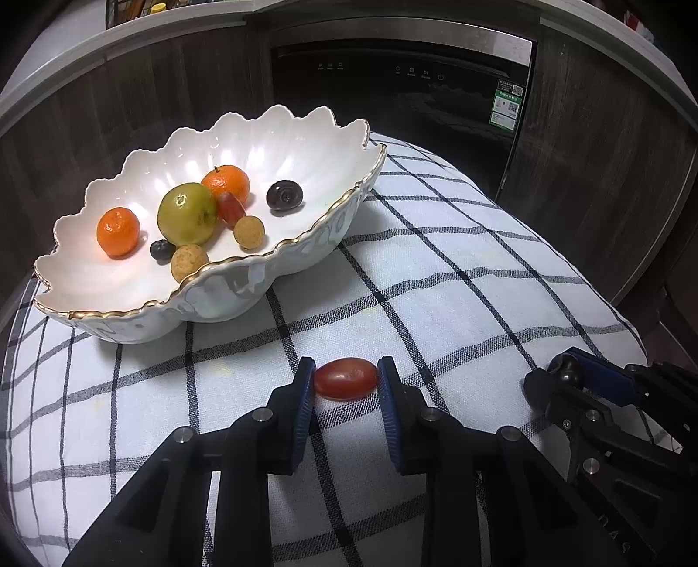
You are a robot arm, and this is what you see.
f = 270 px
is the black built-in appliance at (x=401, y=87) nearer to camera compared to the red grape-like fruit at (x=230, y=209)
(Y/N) N.
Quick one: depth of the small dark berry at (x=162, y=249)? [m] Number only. 0.164
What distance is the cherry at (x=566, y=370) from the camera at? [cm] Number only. 9.7
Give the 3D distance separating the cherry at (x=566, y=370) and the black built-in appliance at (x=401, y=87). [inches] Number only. 19.9
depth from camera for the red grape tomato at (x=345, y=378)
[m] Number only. 0.114
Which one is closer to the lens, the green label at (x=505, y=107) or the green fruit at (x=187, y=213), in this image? green fruit
